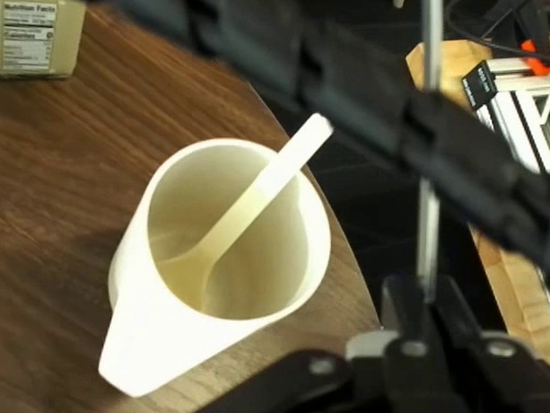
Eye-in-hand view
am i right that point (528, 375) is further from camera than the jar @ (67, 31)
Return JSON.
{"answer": false}
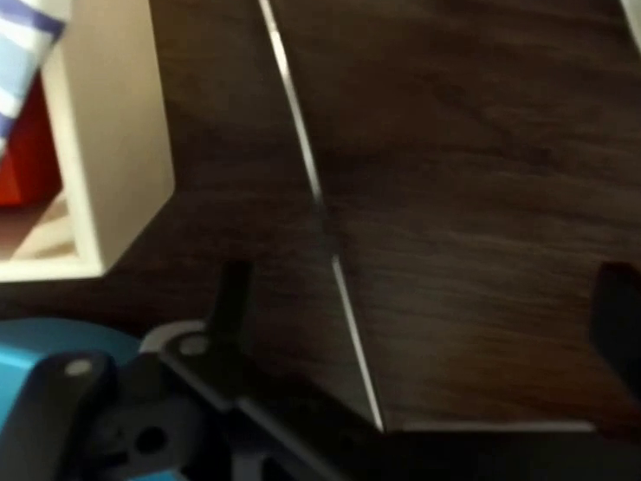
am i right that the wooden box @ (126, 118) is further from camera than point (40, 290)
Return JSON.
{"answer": false}
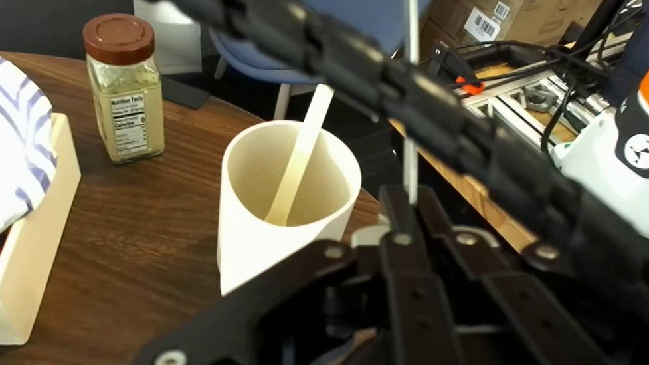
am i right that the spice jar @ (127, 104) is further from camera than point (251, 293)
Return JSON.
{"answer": true}
